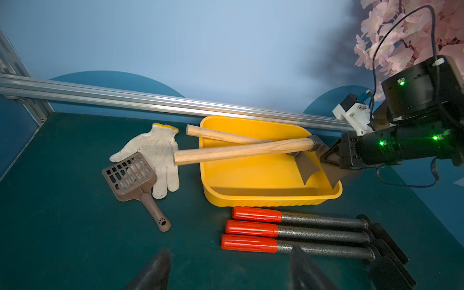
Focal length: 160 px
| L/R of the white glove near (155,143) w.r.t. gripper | left |
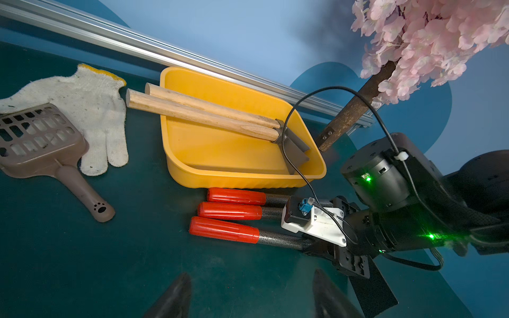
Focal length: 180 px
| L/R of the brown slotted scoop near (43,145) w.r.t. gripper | left |
